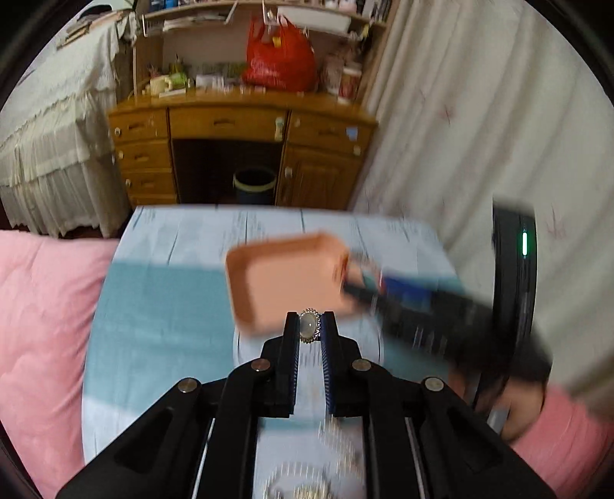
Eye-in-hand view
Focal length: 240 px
Distance between the spot at [352, 182] and the spot at [256, 174] please
a) 46.1 inches
b) 15.7 inches
c) 32.2 inches
d) 22.5 inches
d
Which is nearer in depth, the spot at [149, 314] or the spot at [197, 178]?
a) the spot at [149, 314]
b) the spot at [197, 178]
a
How far is the spot at [352, 182] from where the picture was taken?
a) 72.1 inches
b) 40.0 inches
b
The spot at [322, 380] from the spot at [149, 314], distance?
a) 9.9 inches
b) 6.2 inches
c) 4.0 inches
a
Ranking the spot at [258, 229] and the spot at [256, 174] by distance from the camera, which comes out farther?
a) the spot at [256, 174]
b) the spot at [258, 229]
a
Less than 40 inches from the camera: is that where the spot at [435, 113] is?
a) Yes
b) No
a
What's the z-distance of the spot at [322, 380] from the camera?
a) 15.3 inches
b) 10.6 inches
c) 7.4 inches
d) 5.1 inches
b
how far apart the spot at [197, 178] and the spot at [258, 229]
a) 40.7 inches
b) 83.7 inches
a
